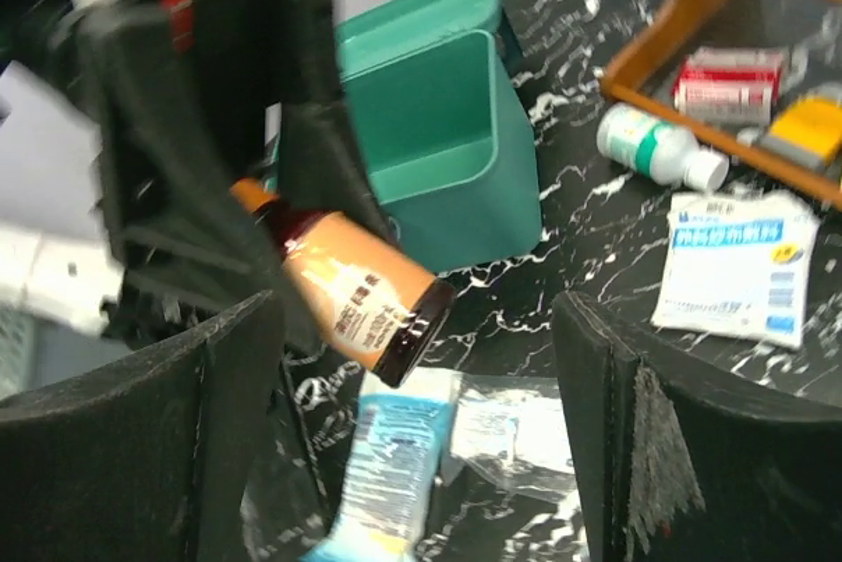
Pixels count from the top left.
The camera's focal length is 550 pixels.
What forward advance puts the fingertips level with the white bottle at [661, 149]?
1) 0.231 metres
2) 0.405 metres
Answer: 1)
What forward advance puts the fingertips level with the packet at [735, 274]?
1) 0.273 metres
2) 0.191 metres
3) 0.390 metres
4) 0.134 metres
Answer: 4)
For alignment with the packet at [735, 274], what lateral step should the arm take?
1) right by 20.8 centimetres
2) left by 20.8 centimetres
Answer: 1)
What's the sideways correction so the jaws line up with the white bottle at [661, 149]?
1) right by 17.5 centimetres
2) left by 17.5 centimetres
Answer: 1)
